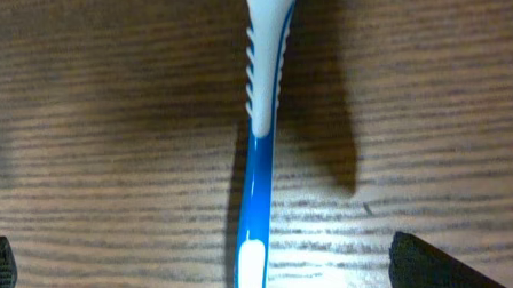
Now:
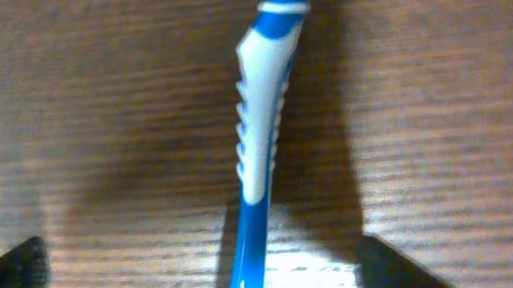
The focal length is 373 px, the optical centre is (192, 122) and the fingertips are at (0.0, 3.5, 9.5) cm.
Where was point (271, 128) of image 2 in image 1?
[276, 69]
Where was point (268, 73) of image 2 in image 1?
[273, 19]
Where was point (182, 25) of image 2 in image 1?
out of view
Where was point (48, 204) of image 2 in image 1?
[76, 146]
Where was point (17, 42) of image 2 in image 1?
out of view
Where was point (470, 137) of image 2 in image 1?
[452, 80]
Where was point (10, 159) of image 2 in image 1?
[42, 104]
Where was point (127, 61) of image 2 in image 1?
[148, 13]
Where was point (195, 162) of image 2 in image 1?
[208, 105]
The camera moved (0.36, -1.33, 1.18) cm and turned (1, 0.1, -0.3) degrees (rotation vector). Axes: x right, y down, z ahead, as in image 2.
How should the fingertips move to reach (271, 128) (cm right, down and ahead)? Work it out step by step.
Same point in image 1: (276, 69)
Lens distortion: small
With the camera's turn undone = (276, 69) rotated by (-1, -0.1, 0.3) degrees = (275, 76)
Shift in y = 76 - 128 = -52 px
Pixels from centre = 76 - 122 = -46 px
Depth = (focal length * move down - pixels from centre * move ahead) / shift = (373 * (-1.33) - (-46) * 1.18) / (-52) = (-496.09 - (-54.28)) / (-52) = -441.81 / (-52) = 8.5 cm
Right of the camera = (x - centre x) * depth / focal length = (271 - 192) * 8.5 / 373 = 1.8 cm
Down from the camera = (y - centre y) * depth / focal length = (128 - 122) * 8.5 / 373 = 0.1 cm
From the fingertips = (right, down, depth) - fingertips = (1.8, 0.1, 8.5) - (0.0, 3.5, 9.5) = (1.8, -3.4, -1.0) cm
Would the fingertips close on that exact spot? no
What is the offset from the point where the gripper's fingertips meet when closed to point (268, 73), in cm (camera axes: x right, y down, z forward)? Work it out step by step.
Same point in image 1: (273, 19)
Lens distortion: small
With the camera's turn undone = (273, 19) rotated by (-1, -0.1, 0.3) degrees = (272, 26)
Shift in y = 26 - 73 = -47 px
Pixels from centre = 26 - 122 = -96 px
Depth = (focal length * move down - pixels from centre * move ahead) / shift = (373 * (-1.33) - (-96) * 1.18) / (-47) = (-496.09 - (-113.28)) / (-47) = -382.81 / (-47) = 8.1 cm
Right of the camera = (x - centre x) * depth / focal length = (268 - 192) * 8.1 / 373 = 1.7 cm
Down from the camera = (y - centre y) * depth / focal length = (73 - 122) * 8.1 / 373 = -1.1 cm
From the fingertips = (right, down, depth) - fingertips = (1.7, -1.1, 8.1) - (0.0, 3.5, 9.5) = (1.7, -4.6, -1.4) cm
Would the fingertips close on that exact spot? no
